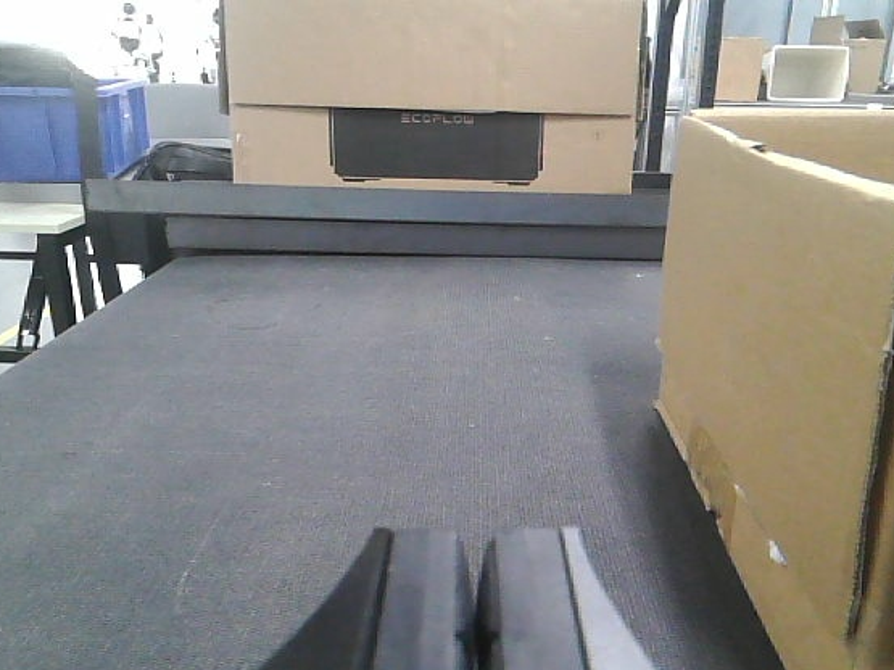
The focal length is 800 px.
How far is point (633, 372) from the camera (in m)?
0.612
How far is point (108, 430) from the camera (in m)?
0.516
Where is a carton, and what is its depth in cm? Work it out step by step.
Pixel: (466, 95)
Edge pixels: (231, 96), (635, 96)
Apparent size = 635 − 231 = 404 px
Physical size ≈ 45.7 cm
Depth = focal length × physical size ÷ apparent size = 800 × 45.7 ÷ 404 = 90.5 cm
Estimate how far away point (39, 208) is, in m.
1.425
